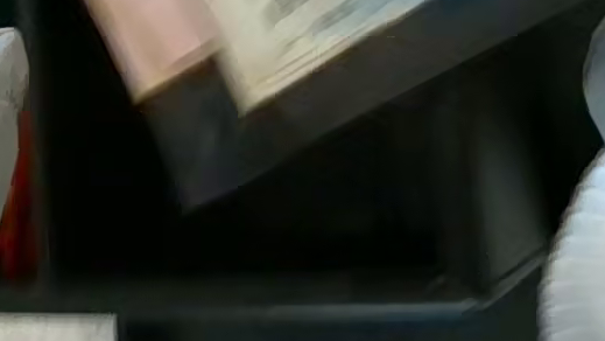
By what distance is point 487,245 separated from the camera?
0.137 metres

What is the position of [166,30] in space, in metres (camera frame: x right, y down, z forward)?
(-0.027, -0.027, 0.146)

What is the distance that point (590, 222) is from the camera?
0.176 m

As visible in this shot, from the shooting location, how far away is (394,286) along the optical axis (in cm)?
13.2

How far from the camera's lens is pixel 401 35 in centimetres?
12.3

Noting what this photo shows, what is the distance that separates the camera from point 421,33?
0.121 metres

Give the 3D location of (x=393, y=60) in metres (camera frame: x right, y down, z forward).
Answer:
(0.015, -0.018, 0.124)

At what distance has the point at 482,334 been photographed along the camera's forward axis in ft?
0.648

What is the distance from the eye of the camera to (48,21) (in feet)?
0.509

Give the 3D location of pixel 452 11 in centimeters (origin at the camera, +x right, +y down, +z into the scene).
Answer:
(2.3, -2.5, 11.7)

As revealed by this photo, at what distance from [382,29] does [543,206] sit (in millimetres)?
72

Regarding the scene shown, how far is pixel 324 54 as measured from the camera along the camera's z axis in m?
0.131

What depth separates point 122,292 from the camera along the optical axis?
0.150 meters
